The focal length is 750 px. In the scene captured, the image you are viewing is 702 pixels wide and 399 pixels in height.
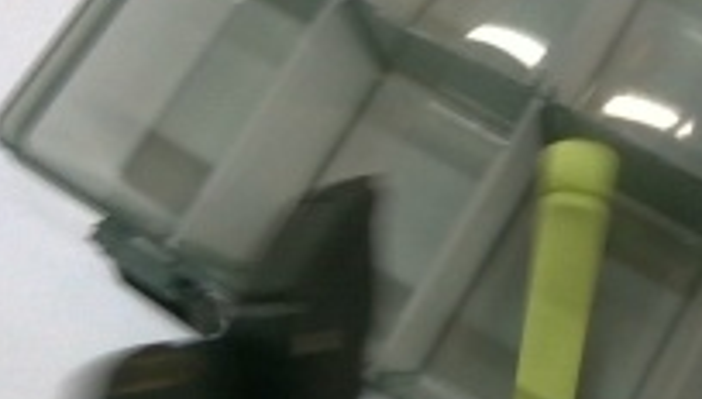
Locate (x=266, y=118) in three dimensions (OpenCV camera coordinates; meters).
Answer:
(-0.016, -0.017, 0.160)

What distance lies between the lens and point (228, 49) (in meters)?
0.209

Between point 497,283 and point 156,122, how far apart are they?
100mm

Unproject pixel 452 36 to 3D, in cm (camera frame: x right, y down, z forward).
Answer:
(2.7, -4.3, 19.5)

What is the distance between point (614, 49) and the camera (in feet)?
0.598

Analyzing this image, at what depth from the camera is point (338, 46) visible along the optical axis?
0.557 ft

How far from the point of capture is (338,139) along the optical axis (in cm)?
19.4

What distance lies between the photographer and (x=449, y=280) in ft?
0.505

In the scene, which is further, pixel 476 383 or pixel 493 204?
pixel 476 383

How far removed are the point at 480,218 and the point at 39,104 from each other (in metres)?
0.098

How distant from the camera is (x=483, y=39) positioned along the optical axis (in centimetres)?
19.2

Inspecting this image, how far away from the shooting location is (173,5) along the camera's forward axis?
193mm

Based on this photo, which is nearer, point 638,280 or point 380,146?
point 638,280

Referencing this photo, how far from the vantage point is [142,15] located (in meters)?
0.186

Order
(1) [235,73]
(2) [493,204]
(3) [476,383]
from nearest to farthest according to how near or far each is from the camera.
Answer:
(2) [493,204] < (3) [476,383] < (1) [235,73]

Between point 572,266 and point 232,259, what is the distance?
7.5cm

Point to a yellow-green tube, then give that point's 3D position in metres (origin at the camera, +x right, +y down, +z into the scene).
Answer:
(559, 300), at (0.045, 0.022, 0.157)

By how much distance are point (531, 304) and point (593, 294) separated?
2.2 centimetres
